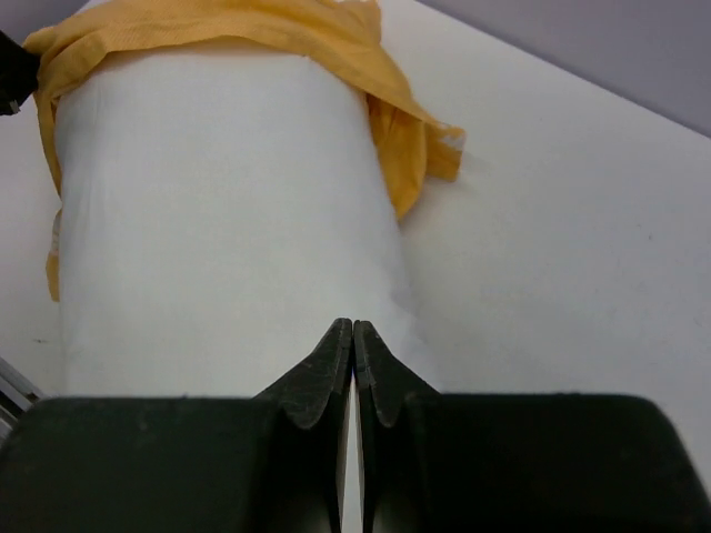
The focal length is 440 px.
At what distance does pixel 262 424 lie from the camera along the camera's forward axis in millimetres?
34

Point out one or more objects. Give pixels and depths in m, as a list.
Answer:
- pillow (221, 223): 0.320 m

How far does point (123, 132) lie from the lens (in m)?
0.343

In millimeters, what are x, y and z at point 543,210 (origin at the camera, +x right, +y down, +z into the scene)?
(230, -73, 514)

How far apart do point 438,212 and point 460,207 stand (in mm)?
28

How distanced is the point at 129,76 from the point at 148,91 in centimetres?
2.4

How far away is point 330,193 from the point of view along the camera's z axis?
1.094ft

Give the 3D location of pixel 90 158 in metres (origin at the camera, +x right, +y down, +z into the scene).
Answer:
(-0.205, -0.090, 0.342)

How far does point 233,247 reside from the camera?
31.4cm

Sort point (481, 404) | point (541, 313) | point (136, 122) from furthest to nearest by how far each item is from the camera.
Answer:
point (541, 313) > point (136, 122) > point (481, 404)

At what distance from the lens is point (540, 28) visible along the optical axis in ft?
1.839

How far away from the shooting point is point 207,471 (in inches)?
1.18

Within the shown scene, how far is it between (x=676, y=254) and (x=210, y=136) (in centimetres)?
51.9

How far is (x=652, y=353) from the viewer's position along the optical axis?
0.466 m

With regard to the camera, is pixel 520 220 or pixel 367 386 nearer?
pixel 367 386

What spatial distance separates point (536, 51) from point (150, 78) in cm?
50.1

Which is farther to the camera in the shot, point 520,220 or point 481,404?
point 520,220

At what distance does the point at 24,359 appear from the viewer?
1.564 feet
